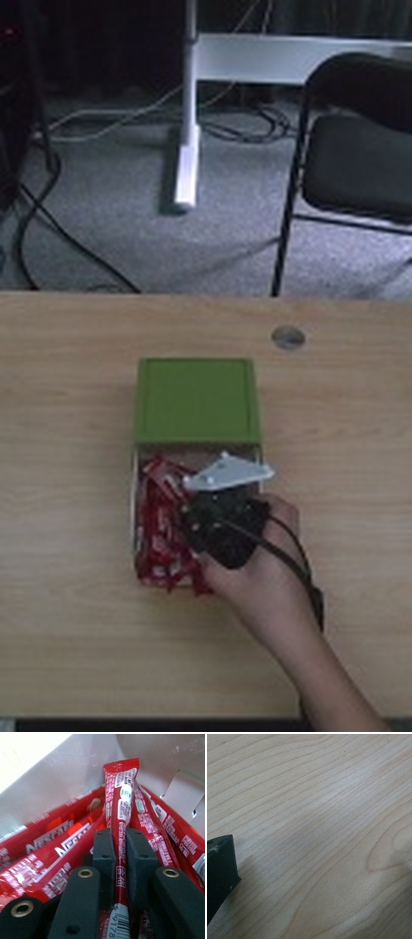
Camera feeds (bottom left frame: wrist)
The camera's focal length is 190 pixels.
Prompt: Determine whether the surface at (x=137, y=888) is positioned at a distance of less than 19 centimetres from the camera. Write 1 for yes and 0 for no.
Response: 1

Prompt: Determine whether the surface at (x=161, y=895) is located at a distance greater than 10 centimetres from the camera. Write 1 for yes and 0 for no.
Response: 0

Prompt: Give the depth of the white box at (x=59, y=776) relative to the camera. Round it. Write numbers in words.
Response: Twelve centimetres.

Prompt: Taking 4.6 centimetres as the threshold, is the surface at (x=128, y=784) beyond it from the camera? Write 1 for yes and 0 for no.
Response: 1

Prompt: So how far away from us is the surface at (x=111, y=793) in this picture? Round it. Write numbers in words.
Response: Twelve centimetres.

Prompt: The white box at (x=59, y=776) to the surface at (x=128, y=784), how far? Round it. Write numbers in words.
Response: Four centimetres.

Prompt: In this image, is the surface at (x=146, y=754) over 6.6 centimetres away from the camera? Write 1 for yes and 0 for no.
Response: 1

